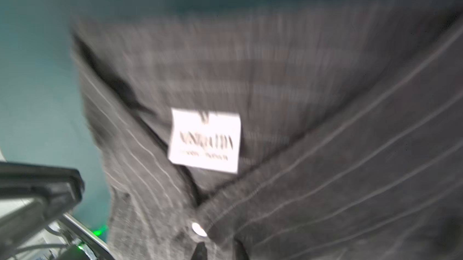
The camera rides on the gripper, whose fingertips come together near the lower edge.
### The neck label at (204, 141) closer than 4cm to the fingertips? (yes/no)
no

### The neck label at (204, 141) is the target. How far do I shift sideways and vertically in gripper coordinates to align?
0.3cm to the left and 5.6cm up

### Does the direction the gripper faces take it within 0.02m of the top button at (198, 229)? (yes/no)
yes

